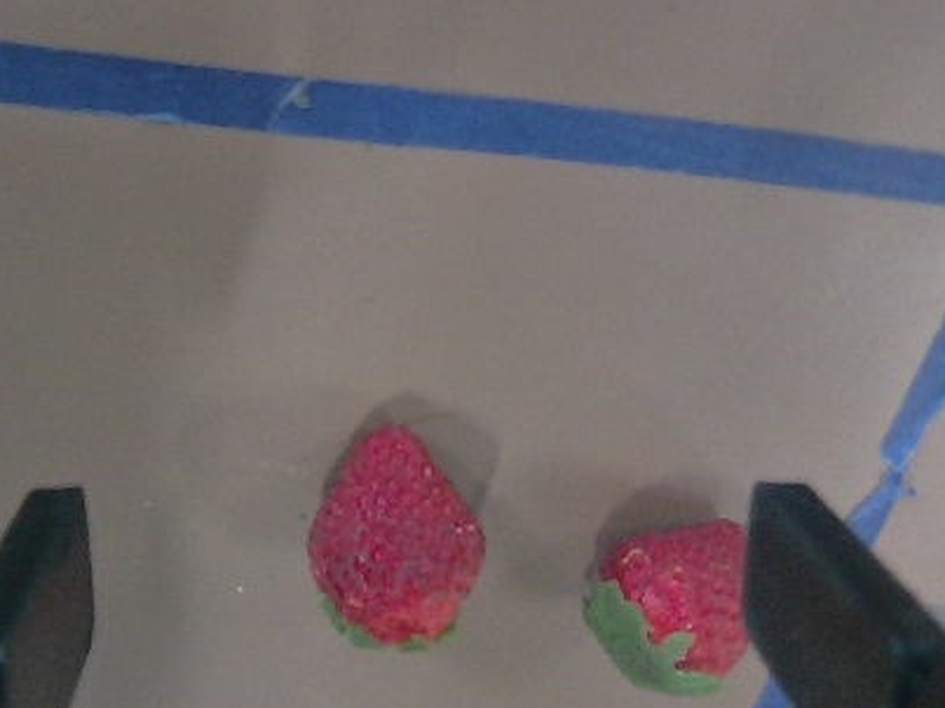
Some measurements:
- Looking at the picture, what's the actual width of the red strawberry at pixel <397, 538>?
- 3 cm
